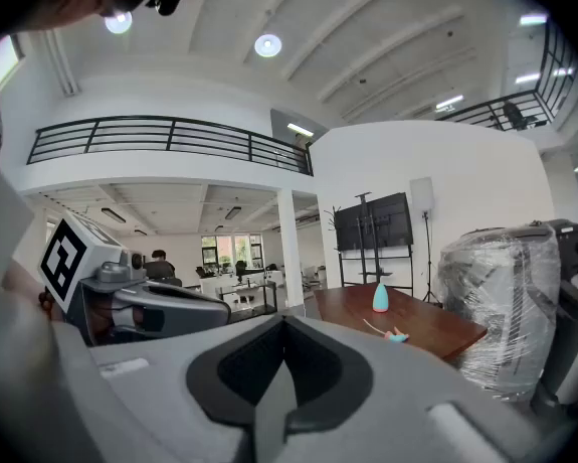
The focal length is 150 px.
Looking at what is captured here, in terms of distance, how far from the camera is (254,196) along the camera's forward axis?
11.019ft

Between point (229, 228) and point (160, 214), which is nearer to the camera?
point (160, 214)

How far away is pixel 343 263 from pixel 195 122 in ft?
11.849

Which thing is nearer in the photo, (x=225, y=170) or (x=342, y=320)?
(x=342, y=320)

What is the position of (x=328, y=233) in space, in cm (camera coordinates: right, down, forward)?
(79.6, 2.8, 304.7)

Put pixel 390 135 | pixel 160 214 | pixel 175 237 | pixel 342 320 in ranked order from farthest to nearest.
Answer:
1. pixel 175 237
2. pixel 160 214
3. pixel 390 135
4. pixel 342 320

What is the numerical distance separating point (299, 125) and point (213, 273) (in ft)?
18.170

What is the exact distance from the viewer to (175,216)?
3.428 metres

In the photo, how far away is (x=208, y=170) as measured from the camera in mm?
2127

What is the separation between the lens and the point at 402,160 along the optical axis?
1750 mm

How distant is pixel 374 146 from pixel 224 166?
2.408m

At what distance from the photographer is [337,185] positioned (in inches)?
106.05

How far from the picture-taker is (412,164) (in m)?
1.647

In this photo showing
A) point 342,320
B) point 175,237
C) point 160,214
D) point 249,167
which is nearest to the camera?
point 342,320

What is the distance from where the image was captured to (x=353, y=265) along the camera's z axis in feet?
7.833

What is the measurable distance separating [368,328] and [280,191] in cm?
265.3

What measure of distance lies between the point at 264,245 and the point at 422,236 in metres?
4.571

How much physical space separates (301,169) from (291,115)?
1666 mm

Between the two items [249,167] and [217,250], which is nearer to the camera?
[249,167]

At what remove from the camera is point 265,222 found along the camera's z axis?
5382 millimetres

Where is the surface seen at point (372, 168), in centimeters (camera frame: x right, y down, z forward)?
(129.2, -98.2, 212.5)

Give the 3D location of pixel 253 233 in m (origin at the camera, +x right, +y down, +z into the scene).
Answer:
(-1.297, 0.052, 5.535)

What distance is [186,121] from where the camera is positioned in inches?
79.87
